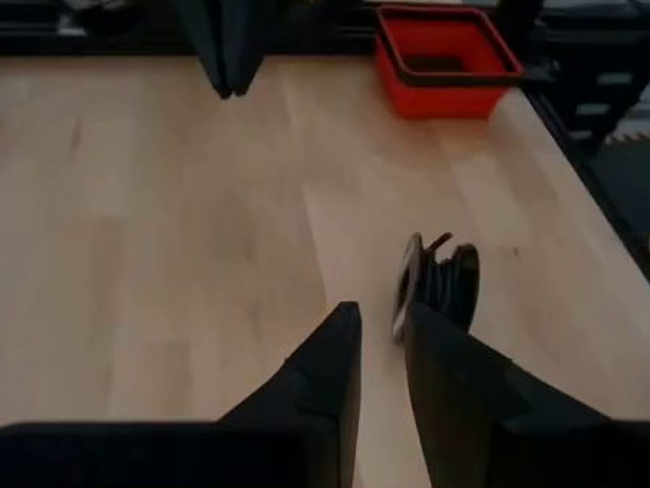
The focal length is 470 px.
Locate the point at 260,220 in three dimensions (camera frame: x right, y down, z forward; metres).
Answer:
(-0.047, -0.017, 0.339)

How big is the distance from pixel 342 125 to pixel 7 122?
269 millimetres

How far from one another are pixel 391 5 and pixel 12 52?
1.173ft

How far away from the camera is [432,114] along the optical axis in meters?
0.419

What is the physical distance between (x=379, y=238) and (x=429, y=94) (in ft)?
0.486

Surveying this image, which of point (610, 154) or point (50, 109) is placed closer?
point (50, 109)

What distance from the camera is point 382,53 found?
430 millimetres

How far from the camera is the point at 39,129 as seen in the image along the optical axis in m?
0.370

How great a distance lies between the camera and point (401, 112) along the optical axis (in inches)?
16.48

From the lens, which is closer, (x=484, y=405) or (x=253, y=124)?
(x=484, y=405)

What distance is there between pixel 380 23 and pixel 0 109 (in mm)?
331

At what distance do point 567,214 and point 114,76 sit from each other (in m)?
0.410

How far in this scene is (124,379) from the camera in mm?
263

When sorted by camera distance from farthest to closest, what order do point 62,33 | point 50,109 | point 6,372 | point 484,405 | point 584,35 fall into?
1. point 584,35
2. point 62,33
3. point 50,109
4. point 6,372
5. point 484,405

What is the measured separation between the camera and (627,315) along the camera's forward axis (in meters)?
0.321

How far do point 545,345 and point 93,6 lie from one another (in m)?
0.336

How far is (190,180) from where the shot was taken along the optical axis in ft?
1.165

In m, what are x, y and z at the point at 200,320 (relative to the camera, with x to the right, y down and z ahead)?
(-0.076, 0.047, 0.288)

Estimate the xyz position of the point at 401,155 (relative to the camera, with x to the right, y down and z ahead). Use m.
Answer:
(0.065, -0.075, 0.394)

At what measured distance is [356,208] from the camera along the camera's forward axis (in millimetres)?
355

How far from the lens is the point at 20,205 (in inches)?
12.82

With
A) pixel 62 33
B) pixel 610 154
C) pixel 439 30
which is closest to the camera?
pixel 62 33

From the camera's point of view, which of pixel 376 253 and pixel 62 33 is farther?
pixel 62 33
